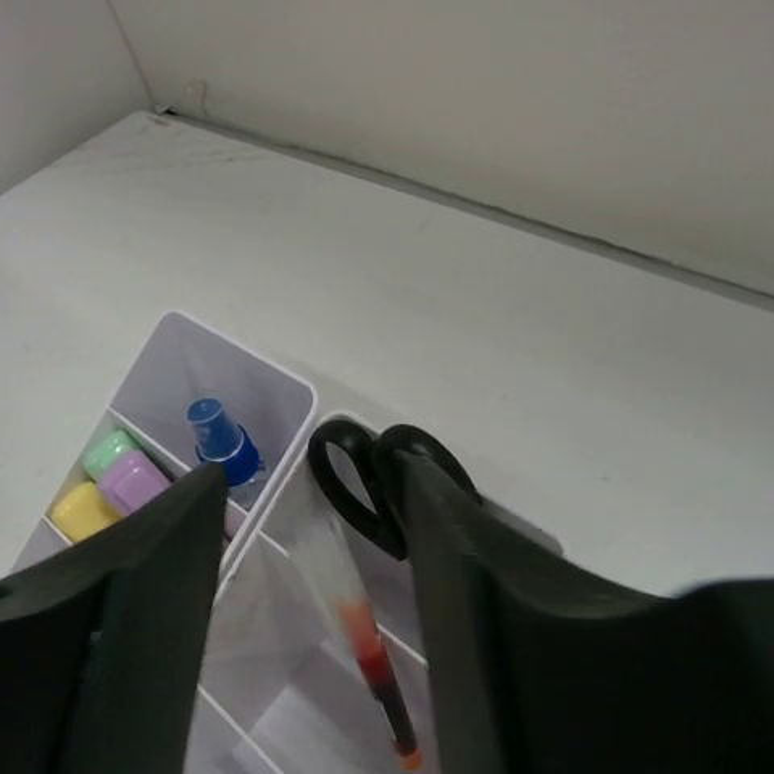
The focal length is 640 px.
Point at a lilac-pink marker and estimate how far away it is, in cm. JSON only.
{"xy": [118, 466], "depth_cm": 26.0}
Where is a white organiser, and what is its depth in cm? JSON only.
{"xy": [287, 705], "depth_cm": 28.9}
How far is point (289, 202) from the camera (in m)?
0.558
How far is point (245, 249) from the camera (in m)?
0.524
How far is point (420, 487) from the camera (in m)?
0.123
